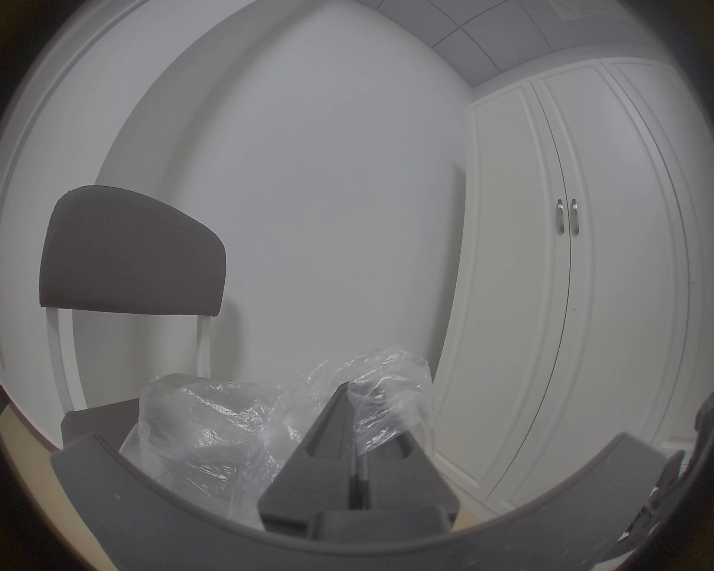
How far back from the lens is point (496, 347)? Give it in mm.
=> 516 millimeters
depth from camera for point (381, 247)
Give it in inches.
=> 30.2 inches
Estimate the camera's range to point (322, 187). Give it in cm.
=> 63.9 centimeters
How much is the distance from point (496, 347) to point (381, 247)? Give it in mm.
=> 556 millimeters
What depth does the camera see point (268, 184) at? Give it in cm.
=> 55.0 centimeters
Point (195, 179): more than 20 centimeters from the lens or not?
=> yes
